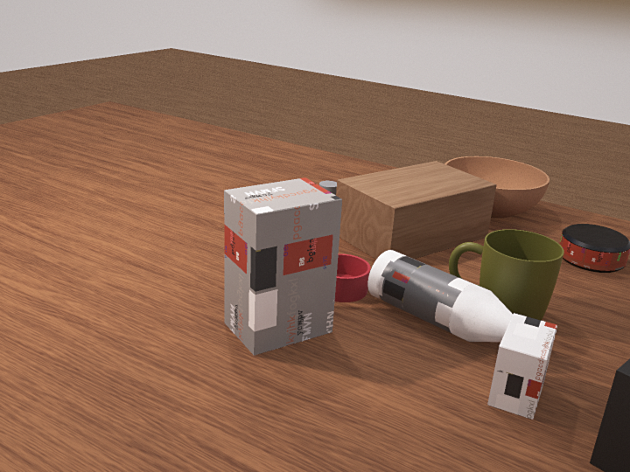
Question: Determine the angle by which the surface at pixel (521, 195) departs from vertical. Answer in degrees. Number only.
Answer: 6

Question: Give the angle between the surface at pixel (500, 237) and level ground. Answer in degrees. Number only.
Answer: 90

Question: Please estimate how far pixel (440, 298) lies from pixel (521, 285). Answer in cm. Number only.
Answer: 8.6

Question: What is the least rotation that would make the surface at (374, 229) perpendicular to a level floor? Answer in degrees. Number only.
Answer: 0

